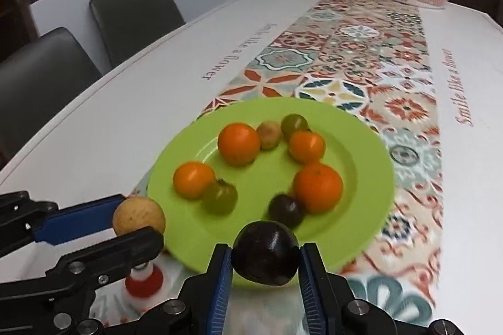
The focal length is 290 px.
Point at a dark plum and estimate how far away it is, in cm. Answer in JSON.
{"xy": [265, 258], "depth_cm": 11.1}
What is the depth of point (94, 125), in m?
0.383
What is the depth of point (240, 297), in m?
0.197
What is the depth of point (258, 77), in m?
0.418
